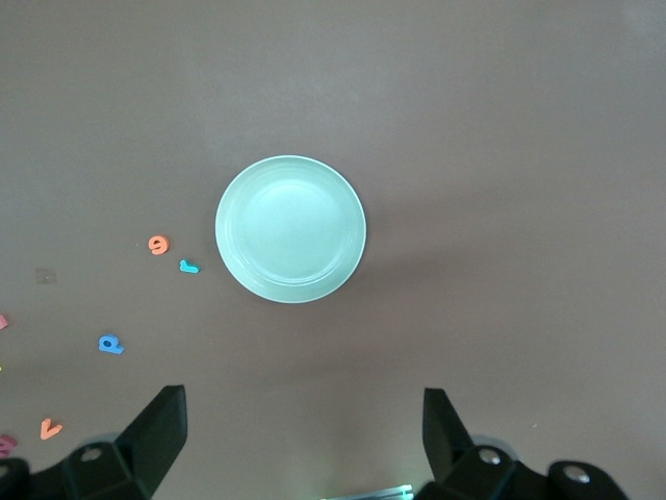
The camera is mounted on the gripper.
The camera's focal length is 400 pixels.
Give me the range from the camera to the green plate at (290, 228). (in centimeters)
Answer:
55.5 cm.
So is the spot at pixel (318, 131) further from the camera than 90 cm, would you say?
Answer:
No.
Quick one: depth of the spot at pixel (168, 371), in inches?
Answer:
23.9 in.
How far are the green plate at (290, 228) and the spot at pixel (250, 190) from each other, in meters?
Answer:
0.075 m.
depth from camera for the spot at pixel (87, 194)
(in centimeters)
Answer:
54.6 cm.
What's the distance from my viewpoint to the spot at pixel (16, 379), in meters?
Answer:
0.611 m.
